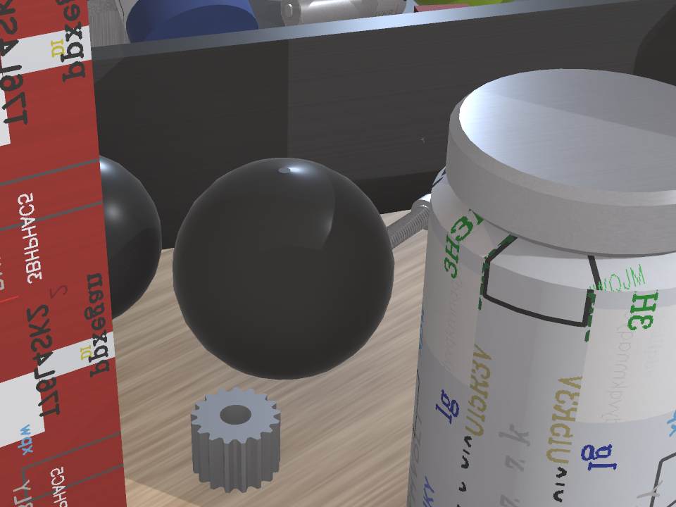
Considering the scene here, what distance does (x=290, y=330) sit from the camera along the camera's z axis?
13.62 inches

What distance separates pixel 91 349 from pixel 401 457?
0.392ft

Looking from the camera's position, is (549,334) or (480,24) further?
(480,24)

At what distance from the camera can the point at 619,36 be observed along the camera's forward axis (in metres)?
0.47

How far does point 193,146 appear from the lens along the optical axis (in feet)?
1.41

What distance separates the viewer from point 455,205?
0.885 ft

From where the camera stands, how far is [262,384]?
38.0 cm

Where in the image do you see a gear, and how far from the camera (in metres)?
[235, 439], 0.331 metres

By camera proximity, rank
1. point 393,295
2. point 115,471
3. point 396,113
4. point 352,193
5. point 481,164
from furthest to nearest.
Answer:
point 396,113 → point 393,295 → point 352,193 → point 115,471 → point 481,164

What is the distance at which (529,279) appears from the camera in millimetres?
253

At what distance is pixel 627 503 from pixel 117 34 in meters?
0.29

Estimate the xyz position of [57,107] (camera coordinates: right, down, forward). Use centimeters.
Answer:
(-5.3, -2.8, 23.4)

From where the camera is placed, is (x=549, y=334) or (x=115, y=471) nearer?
(x=549, y=334)

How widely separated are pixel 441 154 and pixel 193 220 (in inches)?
5.50

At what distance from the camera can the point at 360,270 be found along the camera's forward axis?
35.0 cm

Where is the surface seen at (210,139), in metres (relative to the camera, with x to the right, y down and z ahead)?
(-0.044, -0.040, 0.430)

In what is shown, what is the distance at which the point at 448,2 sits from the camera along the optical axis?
603 mm

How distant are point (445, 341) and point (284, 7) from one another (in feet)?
1.18
